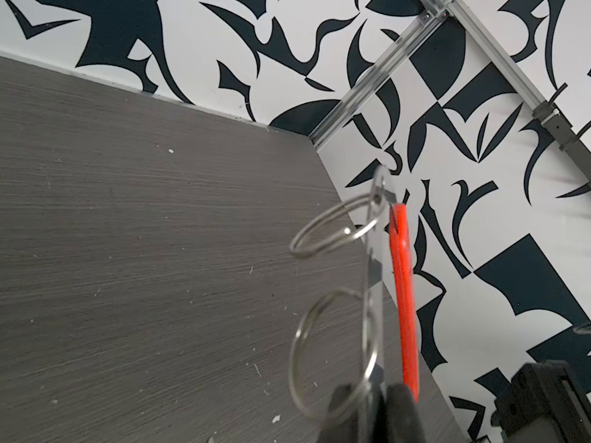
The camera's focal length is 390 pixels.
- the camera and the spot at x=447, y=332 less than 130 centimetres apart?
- yes
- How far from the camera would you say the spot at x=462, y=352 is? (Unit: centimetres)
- I'd say 77.5 centimetres.
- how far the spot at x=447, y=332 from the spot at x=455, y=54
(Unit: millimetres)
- Somewhere around 560 millimetres.
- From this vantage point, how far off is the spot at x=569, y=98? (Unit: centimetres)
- Approximately 62.9 centimetres.
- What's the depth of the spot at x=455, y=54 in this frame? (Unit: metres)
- 0.780 metres from the camera.
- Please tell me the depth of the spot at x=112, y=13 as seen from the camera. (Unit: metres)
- Maybe 0.586 metres.
